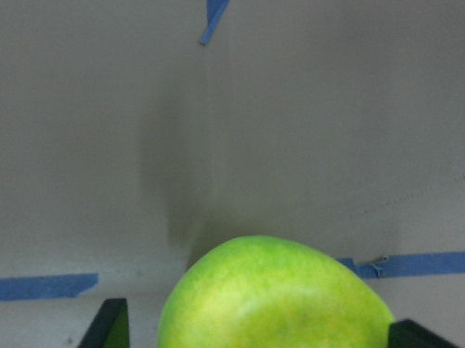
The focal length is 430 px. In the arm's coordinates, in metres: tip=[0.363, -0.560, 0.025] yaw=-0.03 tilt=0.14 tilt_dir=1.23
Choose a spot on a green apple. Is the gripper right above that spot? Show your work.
Green apple: pixel (264, 303)
Where the gripper would land: (256, 305)
Error right in the picture: about 0.001 m
Error up in the picture: about 0.010 m
Picture right, in the arm's axes = (cos(yaw), sin(yaw)) = (cos(-0.03), sin(-0.03)) = (1.000, -0.030)
Picture up, in the arm's axes = (-sin(yaw), cos(yaw)) = (0.030, 1.000)
Move = error right * picture right + error up * picture up = 0.001 * (1.000, -0.030) + 0.010 * (0.030, 1.000) = (0.001, 0.010) m
Goal = tip + move = (0.363, -0.560) + (0.001, 0.010) = (0.364, -0.550) m
Length of the move = sqrt(0.001^2 + 0.010^2) = 0.010 m
Lined up (within 0.02 m)? 0.010 < 0.02, so yes
